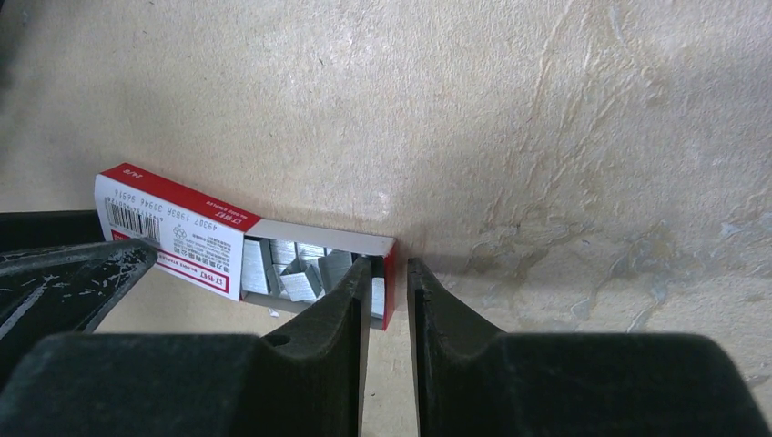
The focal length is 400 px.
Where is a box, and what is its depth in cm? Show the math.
Position in the image: (269, 263)
Opposite edges: (96, 208), (393, 292)
Apparent span = √((393 − 96)² + (292 − 208)²) = 309 px
Actual span ≈ 13.0 cm
Distance = focal length × actual span / apparent span = 400 × 13.0 / 309 = 16.8 cm
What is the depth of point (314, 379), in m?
0.050
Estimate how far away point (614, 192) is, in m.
0.122
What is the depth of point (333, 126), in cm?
13.7
